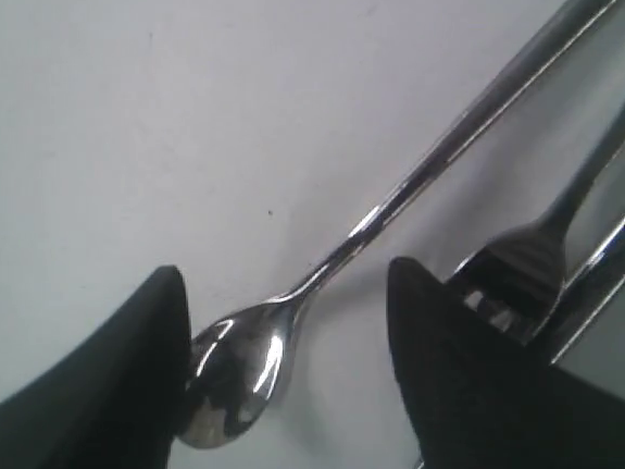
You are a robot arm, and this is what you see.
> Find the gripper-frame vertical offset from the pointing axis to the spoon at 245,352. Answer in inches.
0.9in down
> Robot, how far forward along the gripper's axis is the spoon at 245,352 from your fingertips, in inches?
0.9in
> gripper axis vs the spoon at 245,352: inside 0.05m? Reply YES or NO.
YES
